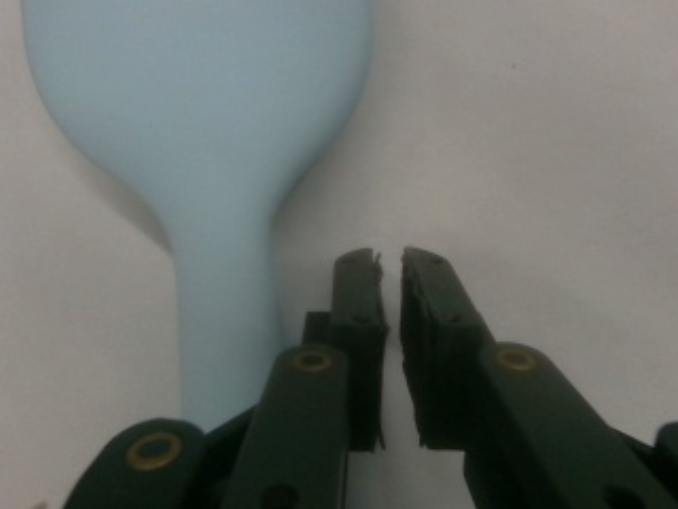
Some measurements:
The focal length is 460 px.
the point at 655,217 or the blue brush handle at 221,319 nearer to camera Looks like the blue brush handle at 221,319.
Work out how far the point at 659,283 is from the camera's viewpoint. 122mm.
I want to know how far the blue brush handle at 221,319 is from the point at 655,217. Estimated: 117mm.
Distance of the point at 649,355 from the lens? Somewhere near 120mm.
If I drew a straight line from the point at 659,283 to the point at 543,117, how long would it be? Roughly 55mm in a straight line.
